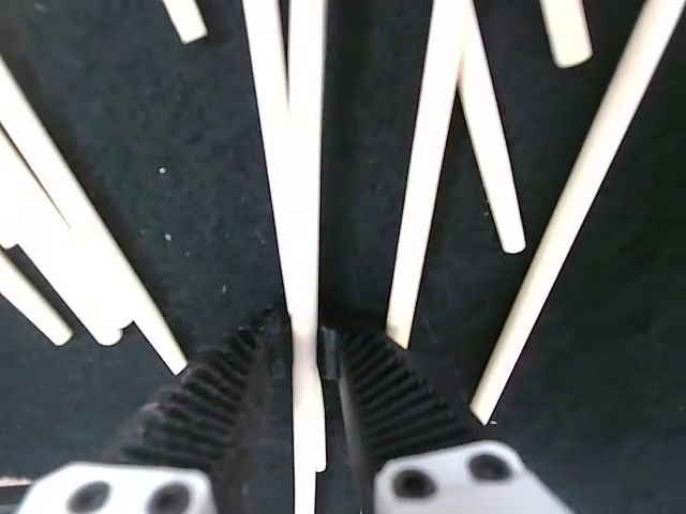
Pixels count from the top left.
- What distance separates the surface at (99, 470) from the camera? Reply in plain English.
- It's 7.5 cm away.
- Distance from the surface at (117, 197) to the surface at (145, 425)? Reply in plain English.
- Straight line: 4.7 cm.
- distance camera the surface at (117, 197)
Reply in plain English.
- It's roughly 10.4 cm from the lens.
- What's the depth to the surface at (145, 425)? Reply in plain English.
- Looks like 8.7 cm.
- Which sits further from the lens, the surface at (478, 388) or the surface at (191, 373)? Reply in plain English.
- The farther one is the surface at (478, 388).
